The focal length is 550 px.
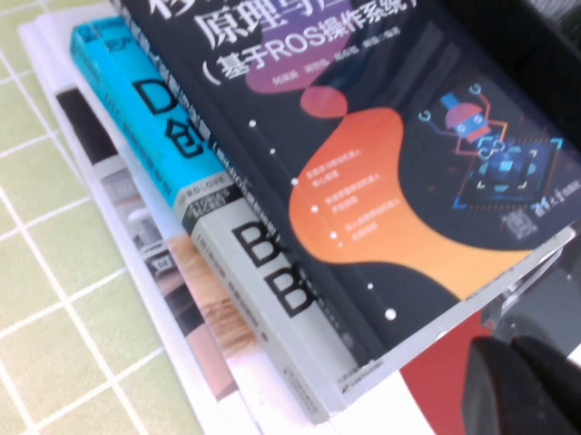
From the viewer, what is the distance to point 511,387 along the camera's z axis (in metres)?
0.091

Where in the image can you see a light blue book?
(136, 99)
